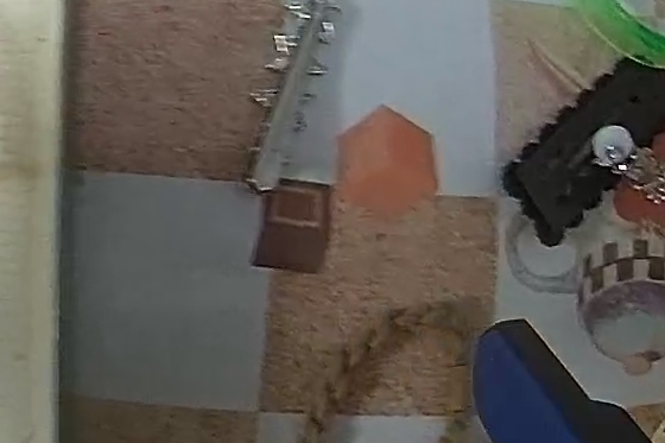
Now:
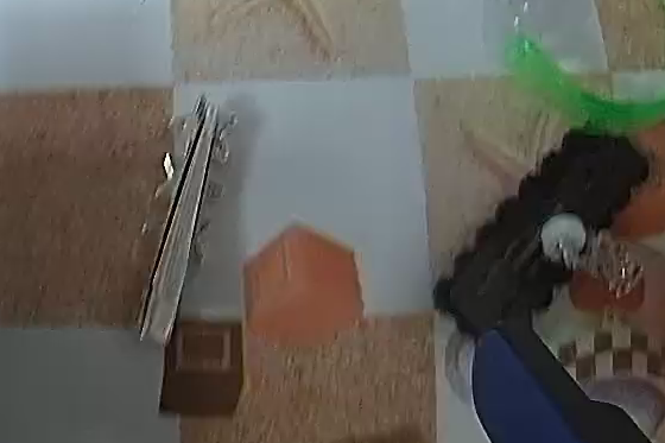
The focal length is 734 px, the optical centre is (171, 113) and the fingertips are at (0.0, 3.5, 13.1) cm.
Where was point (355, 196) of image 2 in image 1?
[436, 89]
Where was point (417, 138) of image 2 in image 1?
[491, 47]
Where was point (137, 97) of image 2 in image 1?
out of view
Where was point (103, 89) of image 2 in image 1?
out of view
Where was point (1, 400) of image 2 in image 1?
[107, 242]
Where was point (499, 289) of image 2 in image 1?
[556, 181]
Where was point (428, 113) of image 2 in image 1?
[500, 27]
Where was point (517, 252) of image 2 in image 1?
[572, 153]
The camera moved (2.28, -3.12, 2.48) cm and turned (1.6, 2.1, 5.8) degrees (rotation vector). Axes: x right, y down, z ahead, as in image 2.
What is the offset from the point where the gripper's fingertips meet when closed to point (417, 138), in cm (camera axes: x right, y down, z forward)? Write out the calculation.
In image 1: (491, 47)
Lens distortion: too large to triangulate
Depth ≈ 19.2 cm
Right of the camera ≈ 6.7 cm
Down from the camera ≈ 0.7 cm
From the fingertips = (right, down, depth) - fingertips = (6.7, 0.7, 19.2) - (0.0, 3.5, 13.1) = (6.7, -2.8, 6.1) cm
Is that point where the fingertips would close? no
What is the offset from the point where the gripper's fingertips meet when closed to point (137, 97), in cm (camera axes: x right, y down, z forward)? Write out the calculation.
In image 1: out of view, so can't triangulate
Depth ≈ 19.9 cm
Right of the camera = (x - centre x) × depth / focal length = (137 - 171) × 19.9 / 734 = -0.9 cm
Down from the camera = (y - centre y) × depth / focal length = (97 - 113) × 19.9 / 734 = -0.4 cm
From the fingertips = (right, down, depth) - fingertips = (-0.9, -0.4, 19.9) - (0.0, 3.5, 13.1) = (-0.9, -3.9, 6.8) cm
Is that point where the fingertips would close? no
